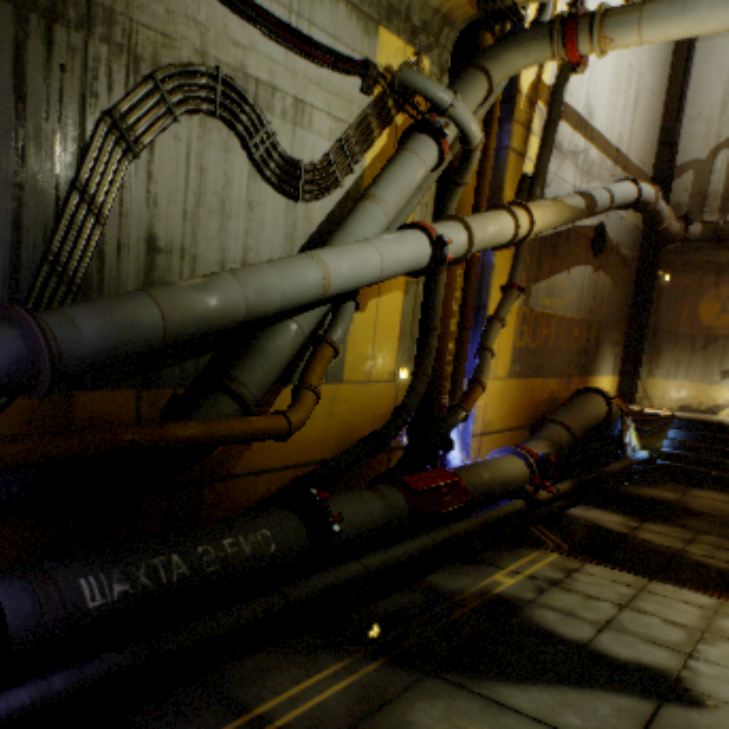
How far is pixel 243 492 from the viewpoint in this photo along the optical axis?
25.5 ft

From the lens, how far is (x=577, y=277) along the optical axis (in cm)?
1645

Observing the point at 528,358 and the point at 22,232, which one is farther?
the point at 528,358

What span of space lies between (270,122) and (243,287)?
251cm

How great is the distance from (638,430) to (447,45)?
11807mm

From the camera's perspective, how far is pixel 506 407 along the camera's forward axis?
1406cm

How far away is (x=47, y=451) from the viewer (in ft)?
14.6

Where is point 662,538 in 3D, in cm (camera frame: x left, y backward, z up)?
(-438, -1062, -266)

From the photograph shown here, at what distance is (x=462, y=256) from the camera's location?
29.8 ft

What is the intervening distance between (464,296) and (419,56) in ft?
13.2

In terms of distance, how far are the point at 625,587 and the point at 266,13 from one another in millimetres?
7464

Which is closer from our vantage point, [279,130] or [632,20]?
[279,130]

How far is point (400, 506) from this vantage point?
330 inches

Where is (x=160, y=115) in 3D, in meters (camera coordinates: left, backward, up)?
(1.88, -6.20, 2.23)

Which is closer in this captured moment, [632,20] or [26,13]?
[26,13]

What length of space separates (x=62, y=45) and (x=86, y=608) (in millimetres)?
4410

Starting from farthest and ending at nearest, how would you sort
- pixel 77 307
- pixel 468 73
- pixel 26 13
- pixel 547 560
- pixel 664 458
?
pixel 664 458 → pixel 468 73 → pixel 547 560 → pixel 26 13 → pixel 77 307

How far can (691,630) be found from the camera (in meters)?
7.16

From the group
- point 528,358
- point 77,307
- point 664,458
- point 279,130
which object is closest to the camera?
point 77,307

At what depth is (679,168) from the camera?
66.2 feet

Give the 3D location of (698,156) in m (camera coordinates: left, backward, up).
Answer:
(-8.70, -19.96, 5.41)

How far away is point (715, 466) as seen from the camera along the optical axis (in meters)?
16.2

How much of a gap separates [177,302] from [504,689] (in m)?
4.00
